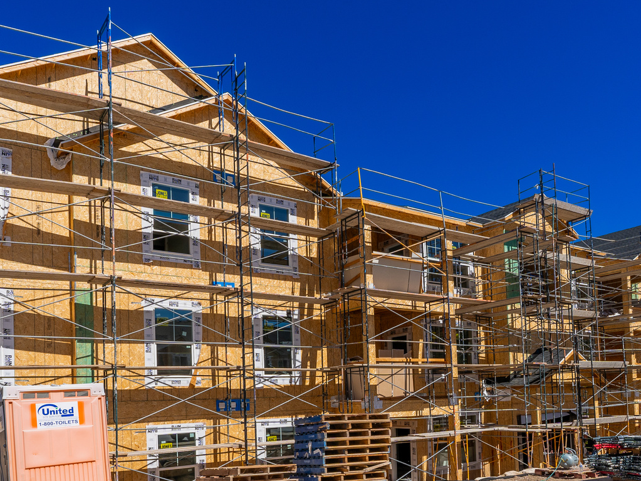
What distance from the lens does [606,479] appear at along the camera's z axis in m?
16.0

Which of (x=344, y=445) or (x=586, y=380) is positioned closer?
(x=344, y=445)

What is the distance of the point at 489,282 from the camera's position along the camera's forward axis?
68.1ft

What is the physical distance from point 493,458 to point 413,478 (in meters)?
4.25

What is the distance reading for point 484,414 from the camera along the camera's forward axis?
2189 cm

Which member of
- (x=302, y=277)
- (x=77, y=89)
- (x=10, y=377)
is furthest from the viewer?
(x=302, y=277)

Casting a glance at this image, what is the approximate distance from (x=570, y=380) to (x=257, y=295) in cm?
1384

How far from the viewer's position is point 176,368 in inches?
584

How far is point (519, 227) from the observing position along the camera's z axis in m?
21.0

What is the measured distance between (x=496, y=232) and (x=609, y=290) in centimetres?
730

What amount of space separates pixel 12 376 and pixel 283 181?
343 inches

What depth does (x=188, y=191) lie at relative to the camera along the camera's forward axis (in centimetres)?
1642

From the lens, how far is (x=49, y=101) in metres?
14.3

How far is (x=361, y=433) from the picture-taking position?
44.2 feet

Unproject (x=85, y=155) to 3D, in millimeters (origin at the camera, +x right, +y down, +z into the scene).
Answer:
(-5333, -1915, 14626)

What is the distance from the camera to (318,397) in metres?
17.7

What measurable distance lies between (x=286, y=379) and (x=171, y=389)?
136 inches

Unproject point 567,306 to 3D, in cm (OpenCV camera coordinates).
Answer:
(897, 244, 2342)

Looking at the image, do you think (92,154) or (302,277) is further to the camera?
(302,277)

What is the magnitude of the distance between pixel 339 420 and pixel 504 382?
1027 cm

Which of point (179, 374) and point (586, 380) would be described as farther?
point (586, 380)

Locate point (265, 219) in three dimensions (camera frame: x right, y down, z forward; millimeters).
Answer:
(-1443, -520, 16781)

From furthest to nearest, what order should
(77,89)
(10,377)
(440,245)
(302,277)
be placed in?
1. (440,245)
2. (302,277)
3. (77,89)
4. (10,377)
